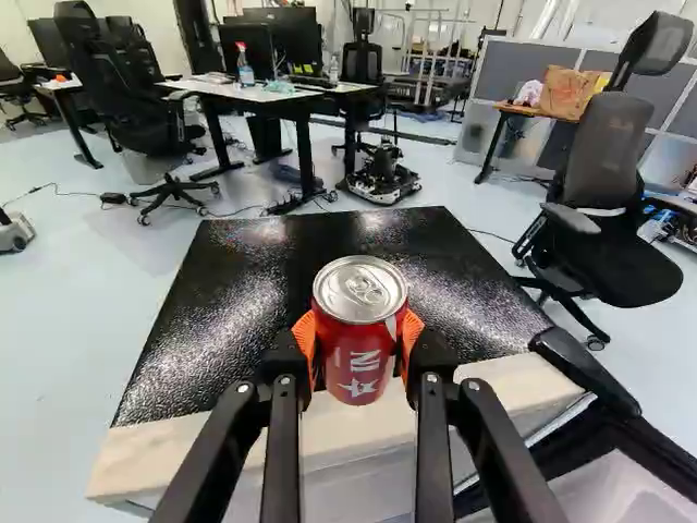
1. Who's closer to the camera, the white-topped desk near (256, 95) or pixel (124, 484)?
pixel (124, 484)
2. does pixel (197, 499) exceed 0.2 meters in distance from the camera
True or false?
false
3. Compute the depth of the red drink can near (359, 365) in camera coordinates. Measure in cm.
~16.4 centimeters
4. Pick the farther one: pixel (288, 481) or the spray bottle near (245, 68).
the spray bottle near (245, 68)
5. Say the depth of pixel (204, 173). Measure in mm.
~2544 millimeters
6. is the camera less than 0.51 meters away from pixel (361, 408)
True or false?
true
